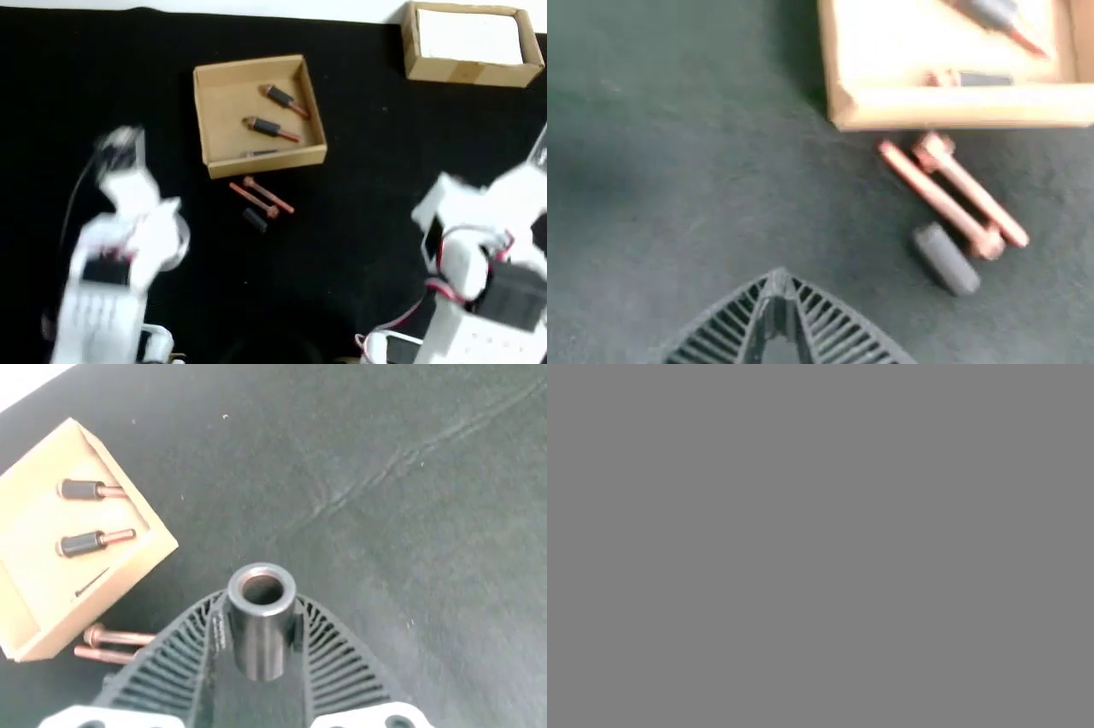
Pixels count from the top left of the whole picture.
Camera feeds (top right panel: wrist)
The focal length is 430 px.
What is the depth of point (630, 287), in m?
0.183
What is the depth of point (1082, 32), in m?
0.223
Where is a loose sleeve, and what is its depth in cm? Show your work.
Pixel: (946, 257)
Opposite edges: (919, 226), (970, 293)
Size in pixels = √((970 − 919)² + (293 − 226)²) = 84 px
Actual size ≈ 4.1 cm
Depth = focal length × actual size / size in pixels = 430 × 4.1 / 84 = 21.0 cm
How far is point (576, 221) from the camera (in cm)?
18.1
